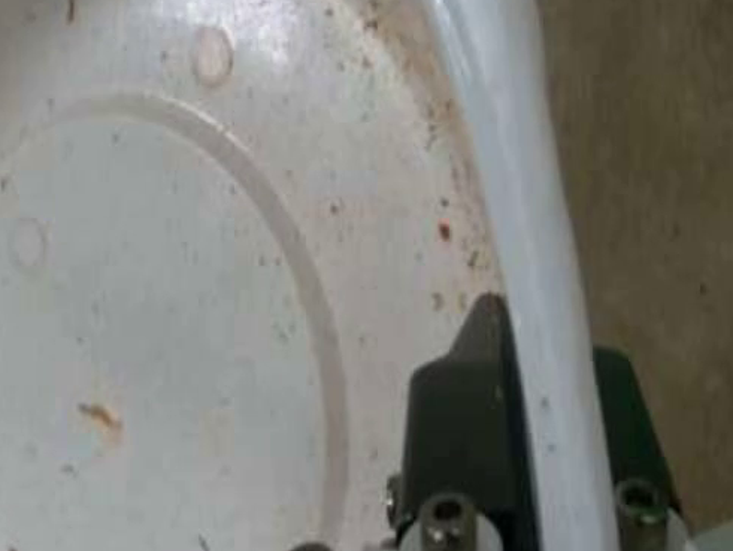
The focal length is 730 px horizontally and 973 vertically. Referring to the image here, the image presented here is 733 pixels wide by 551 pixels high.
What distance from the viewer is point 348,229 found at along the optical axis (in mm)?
180

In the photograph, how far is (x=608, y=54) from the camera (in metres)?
0.670

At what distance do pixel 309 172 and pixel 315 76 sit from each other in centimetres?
1.7

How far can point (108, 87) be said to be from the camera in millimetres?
198

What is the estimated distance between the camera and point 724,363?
0.633 metres

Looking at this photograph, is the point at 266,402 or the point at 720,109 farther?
the point at 720,109

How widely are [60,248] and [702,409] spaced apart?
0.598 metres

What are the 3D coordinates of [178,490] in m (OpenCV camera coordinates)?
(-0.048, 0.042, 0.196)

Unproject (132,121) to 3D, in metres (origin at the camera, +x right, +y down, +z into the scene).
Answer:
(-0.059, -0.030, 0.196)

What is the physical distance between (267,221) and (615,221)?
0.556 m

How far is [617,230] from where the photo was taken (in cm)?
67.5

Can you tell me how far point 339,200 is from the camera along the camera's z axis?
0.591 ft

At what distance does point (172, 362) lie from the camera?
0.639ft

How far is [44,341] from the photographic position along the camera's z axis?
20.5 centimetres

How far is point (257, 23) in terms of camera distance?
0.183 meters

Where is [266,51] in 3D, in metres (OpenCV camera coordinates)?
(-0.024, -0.041, 0.183)

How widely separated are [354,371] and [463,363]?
63 mm

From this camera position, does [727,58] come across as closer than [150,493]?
No

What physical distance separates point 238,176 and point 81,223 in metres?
0.045

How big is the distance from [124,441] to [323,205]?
7.1 centimetres

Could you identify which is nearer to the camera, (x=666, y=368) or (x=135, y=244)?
(x=135, y=244)
